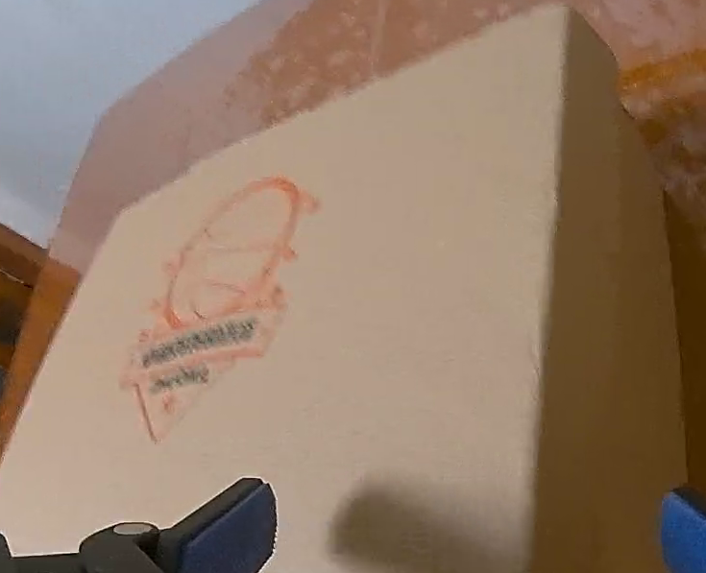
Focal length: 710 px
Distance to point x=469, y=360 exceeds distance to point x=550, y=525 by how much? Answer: 31 millimeters
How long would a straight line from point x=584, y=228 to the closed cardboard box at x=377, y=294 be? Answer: 65 millimeters
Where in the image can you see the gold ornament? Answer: I can't see the gold ornament here.
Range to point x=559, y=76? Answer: 228 millimeters
